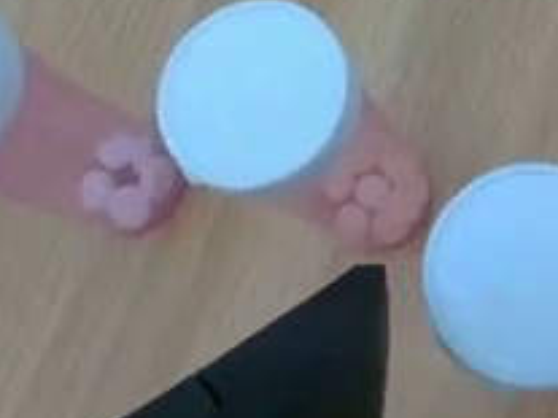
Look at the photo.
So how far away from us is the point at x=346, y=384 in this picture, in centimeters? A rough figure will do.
9 cm

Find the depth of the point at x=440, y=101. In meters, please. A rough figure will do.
0.17 m

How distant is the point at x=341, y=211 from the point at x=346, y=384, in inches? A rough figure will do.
3 in

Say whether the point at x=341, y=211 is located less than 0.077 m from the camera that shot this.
No

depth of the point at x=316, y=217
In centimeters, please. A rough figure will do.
15 cm

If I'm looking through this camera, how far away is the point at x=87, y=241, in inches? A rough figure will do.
8 in

